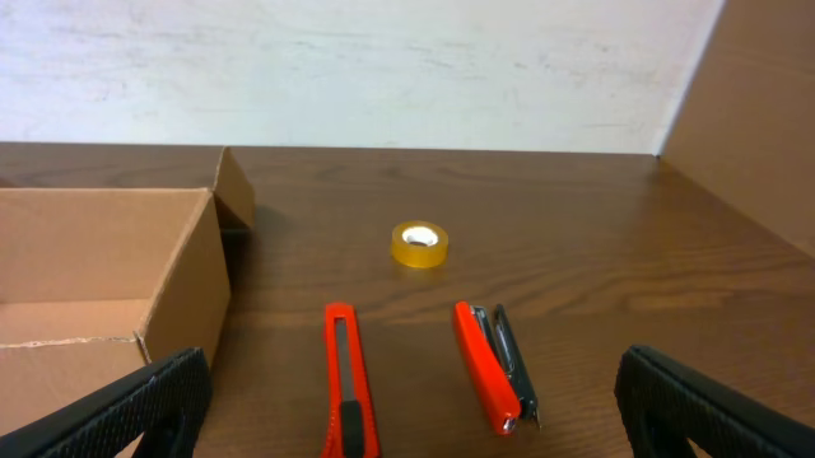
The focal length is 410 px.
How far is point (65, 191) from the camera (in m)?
0.27
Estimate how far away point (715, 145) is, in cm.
59.0
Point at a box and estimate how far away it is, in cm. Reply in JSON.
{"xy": [115, 281], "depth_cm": 31.5}
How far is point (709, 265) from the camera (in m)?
0.44
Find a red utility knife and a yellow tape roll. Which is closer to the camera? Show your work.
Red utility knife: pixel (352, 401), depth ≈ 26.0 cm
Yellow tape roll: pixel (420, 241), depth ≈ 41.7 cm
Compare the depths: 26.0 < 41.7
Closer: red utility knife
